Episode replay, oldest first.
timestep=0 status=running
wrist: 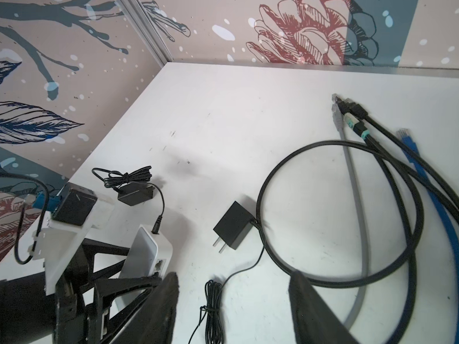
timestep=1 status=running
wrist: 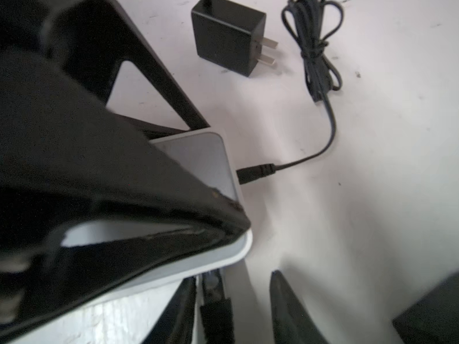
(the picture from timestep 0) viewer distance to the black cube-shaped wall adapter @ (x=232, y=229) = 25.8 centimetres
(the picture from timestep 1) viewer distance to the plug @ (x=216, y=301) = 9.8 centimetres
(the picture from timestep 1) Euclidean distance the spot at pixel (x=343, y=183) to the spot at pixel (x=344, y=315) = 6.8 centimetres
